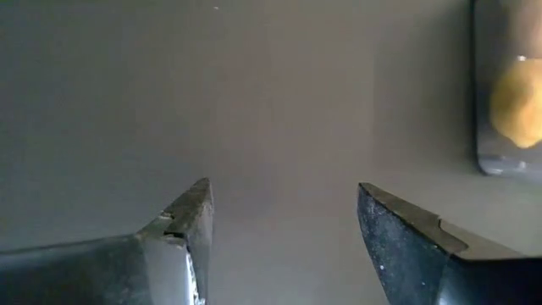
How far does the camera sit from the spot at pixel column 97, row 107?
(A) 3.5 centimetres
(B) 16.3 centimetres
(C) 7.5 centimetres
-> B
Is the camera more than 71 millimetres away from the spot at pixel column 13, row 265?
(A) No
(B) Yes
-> A
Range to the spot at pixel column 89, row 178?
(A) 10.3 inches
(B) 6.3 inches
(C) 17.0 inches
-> B
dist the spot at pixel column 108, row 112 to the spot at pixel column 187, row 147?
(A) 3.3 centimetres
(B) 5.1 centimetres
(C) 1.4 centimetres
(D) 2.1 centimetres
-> B
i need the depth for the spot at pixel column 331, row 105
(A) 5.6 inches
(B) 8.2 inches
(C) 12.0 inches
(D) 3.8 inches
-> B
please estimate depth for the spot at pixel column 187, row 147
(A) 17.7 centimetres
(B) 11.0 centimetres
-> A
